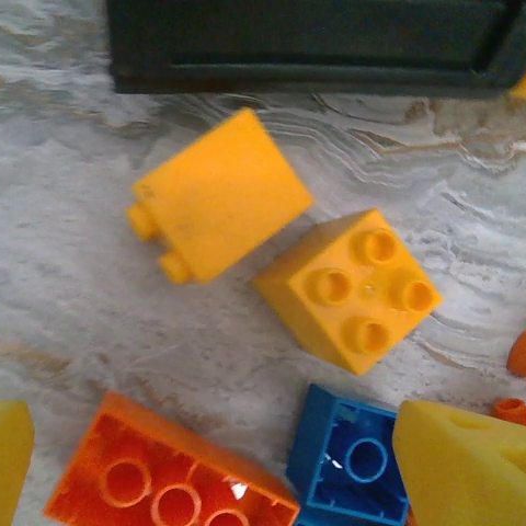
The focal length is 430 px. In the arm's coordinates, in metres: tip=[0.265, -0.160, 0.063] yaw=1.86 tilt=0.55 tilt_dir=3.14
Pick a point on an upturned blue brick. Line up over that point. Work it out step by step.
Upturned blue brick: pixel (344, 460)
Going straight down, the gripper lands at: (187, 382)
Error right in the picture ≈ 0.045 m
Error up in the picture ≈ -0.021 m
Picture right, in the arm's axes = (cos(yaw), sin(yaw)) = (cos(1.86), sin(1.86)) = (-0.285, 0.958)
Picture up, in the arm's axes = (-sin(yaw), cos(yaw)) = (-0.958, -0.285)
Move = error right × picture right + error up × picture up = 0.045 × (-0.285, 0.958) + (-0.021) × (-0.958, -0.285) = (0.007, 0.049) m
New position = tip + move = (0.265, -0.160) + (0.007, 0.049) = (0.272, -0.111) m
Distance to move = √(0.007² + 0.049²) = 0.049 m
Lined up to begin with (within 0.02 m)? 0.049 ≥ 0.02, so no
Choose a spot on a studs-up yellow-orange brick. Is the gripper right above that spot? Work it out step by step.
Studs-up yellow-orange brick: pixel (350, 287)
Going straight down, the gripper lands at: (187, 382)
Error right in the picture ≈ 0.036 m
Error up in the picture ≈ 0.030 m
Picture right, in the arm's axes = (cos(yaw), sin(yaw)) = (cos(1.86), sin(1.86)) = (-0.285, 0.958)
Picture up, in the arm's axes = (-sin(yaw), cos(yaw)) = (-0.958, -0.285)
Move = error right × picture right + error up × picture up = 0.036 × (-0.285, 0.958) + 0.030 × (-0.958, -0.285) = (-0.039, 0.026) m
New position = tip + move = (0.265, -0.160) + (-0.039, 0.026) = (0.226, -0.134) m
Distance to move = √((-0.039)² + 0.026²) = 0.047 m
Lined up (within 0.02 m)? 0.047 ≥ 0.02, so no
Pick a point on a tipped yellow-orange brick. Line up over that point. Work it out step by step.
Tipped yellow-orange brick: pixel (218, 197)
Going straight down, the gripper lands at: (187, 382)
Error right in the picture ≈ 0.005 m
Error up in the picture ≈ 0.054 m
Picture right, in the arm's axes = (cos(yaw), sin(yaw)) = (cos(1.86), sin(1.86)) = (-0.285, 0.958)
Picture up, in the arm's axes = (-sin(yaw), cos(yaw)) = (-0.958, -0.285)
Move = error right × picture right + error up × picture up = 0.005 × (-0.285, 0.958) + 0.054 × (-0.958, -0.285) = (-0.053, -0.011) m
New position = tip + move = (0.265, -0.160) + (-0.053, -0.011) = (0.212, -0.171) m
Distance to move = √((-0.053)² + (-0.011)²) = 0.054 m
Lined up to begin with (within 0.02 m)? 0.054 ≥ 0.02, so no
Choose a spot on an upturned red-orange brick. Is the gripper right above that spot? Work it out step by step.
Upturned red-orange brick: pixel (174, 477)
Going straight down, the gripper lands at: (187, 382)
Error right in the picture ≈ -0.006 m
Error up in the picture ≈ -0.023 m
Picture right, in the arm's axes = (cos(yaw), sin(yaw)) = (cos(1.86), sin(1.86)) = (-0.285, 0.958)
Picture up, in the arm's axes = (-sin(yaw), cos(yaw)) = (-0.958, -0.285)
Move = error right × picture right + error up × picture up = -0.006 × (-0.285, 0.958) + (-0.023) × (-0.958, -0.285) = (0.024, 0.001) m
New position = tip + move = (0.265, -0.160) + (0.024, 0.001) = (0.289, -0.159) m
Distance to move = √(0.024² + 0.001²) = 0.024 m
Lined up (within 0.02 m)? 0.024 ≥ 0.02, so no
